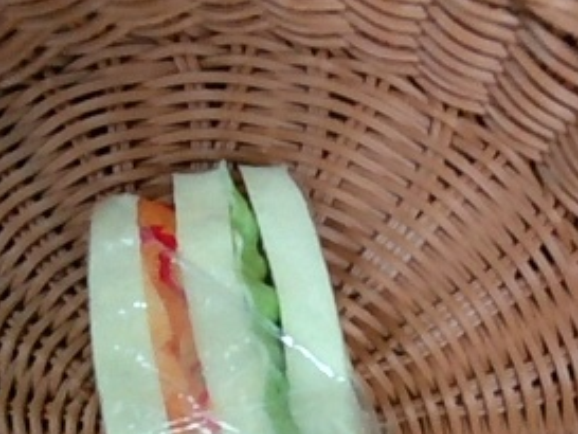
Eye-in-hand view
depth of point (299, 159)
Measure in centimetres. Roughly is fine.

The camera is 21 cm from point (299, 159).

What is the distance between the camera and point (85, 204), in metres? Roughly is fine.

Somewhere near 0.22 m.

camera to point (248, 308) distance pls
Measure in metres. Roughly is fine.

0.16 m from the camera.

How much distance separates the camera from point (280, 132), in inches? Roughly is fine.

Depth: 8 in.

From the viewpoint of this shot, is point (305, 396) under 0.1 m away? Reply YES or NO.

NO

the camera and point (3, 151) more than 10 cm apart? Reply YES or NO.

YES

